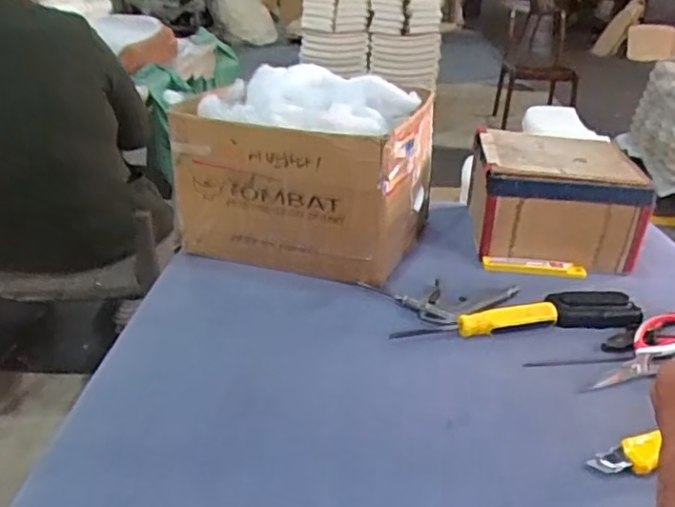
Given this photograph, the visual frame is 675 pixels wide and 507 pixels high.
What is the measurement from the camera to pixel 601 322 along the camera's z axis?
2.340 ft

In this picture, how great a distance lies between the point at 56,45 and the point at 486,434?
1204 millimetres

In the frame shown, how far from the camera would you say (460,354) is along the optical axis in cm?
66.2

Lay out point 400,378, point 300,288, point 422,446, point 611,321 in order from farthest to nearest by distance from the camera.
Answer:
point 300,288 > point 611,321 > point 400,378 > point 422,446

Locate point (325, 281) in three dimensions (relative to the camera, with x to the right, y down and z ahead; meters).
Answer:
(-0.015, 0.036, 0.797)

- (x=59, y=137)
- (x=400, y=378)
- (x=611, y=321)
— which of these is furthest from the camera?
(x=59, y=137)

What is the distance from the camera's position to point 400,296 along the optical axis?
0.76 meters

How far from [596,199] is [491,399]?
1.127 feet

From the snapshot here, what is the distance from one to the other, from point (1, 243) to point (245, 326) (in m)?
0.96

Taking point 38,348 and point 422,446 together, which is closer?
point 422,446

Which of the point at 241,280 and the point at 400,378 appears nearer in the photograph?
the point at 400,378

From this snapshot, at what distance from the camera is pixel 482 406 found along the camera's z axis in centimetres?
59.5

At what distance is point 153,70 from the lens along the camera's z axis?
2.25 m

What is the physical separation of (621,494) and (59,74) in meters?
1.29

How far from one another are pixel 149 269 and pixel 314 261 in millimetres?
837

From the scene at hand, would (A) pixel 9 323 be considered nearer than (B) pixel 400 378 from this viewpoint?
No

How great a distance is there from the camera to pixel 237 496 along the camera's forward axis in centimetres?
50.2

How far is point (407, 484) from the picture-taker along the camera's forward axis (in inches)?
19.92

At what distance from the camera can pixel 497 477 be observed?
20.03 inches

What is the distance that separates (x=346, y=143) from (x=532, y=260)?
32.5 centimetres

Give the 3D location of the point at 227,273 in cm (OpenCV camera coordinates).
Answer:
(-14.8, 2.7, 83.0)

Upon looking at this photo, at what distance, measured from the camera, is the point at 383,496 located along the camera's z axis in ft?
1.62

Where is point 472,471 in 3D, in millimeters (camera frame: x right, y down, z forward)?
(113, 182, 517)
